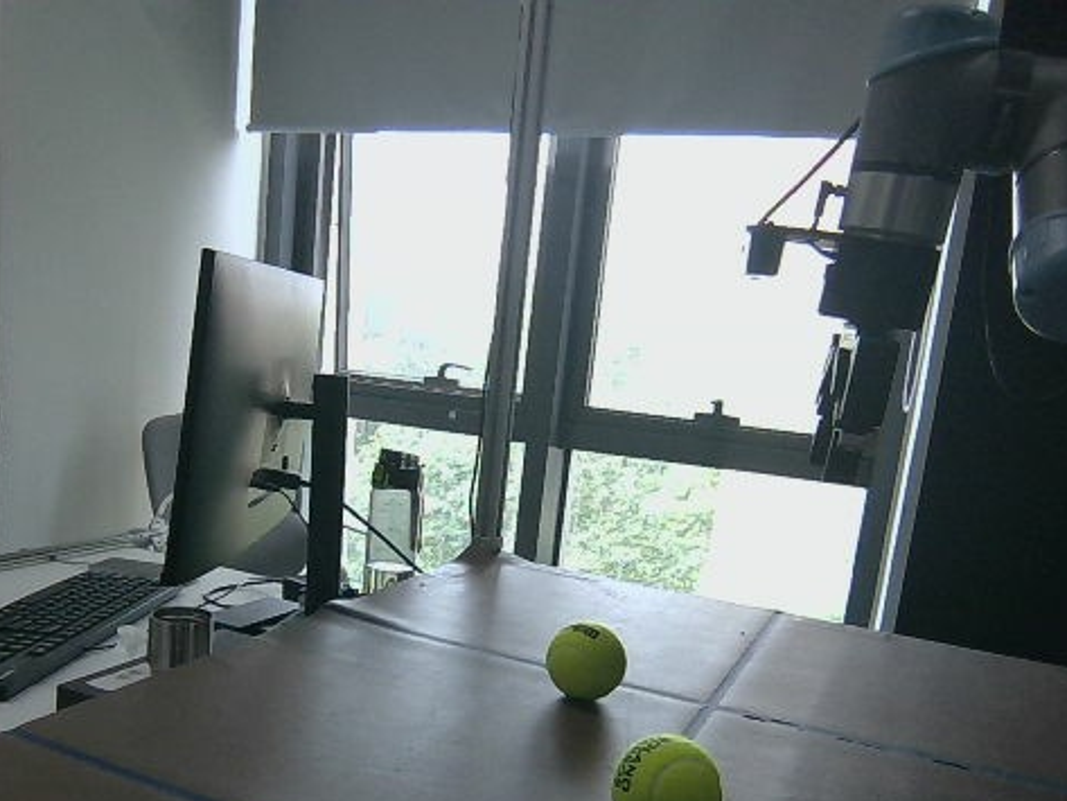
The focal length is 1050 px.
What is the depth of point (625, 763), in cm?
64.8
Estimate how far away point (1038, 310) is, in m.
0.631
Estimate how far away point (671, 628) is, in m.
1.144
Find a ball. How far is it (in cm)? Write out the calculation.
Location: (664, 779)
Edges: (612, 789), (720, 789)
Apparent span = 720 - 612 = 108 px
True span ≈ 6.5 cm
Depth = focal length * true span / apparent span = 1050 * 6.5 / 108 = 63.2 cm
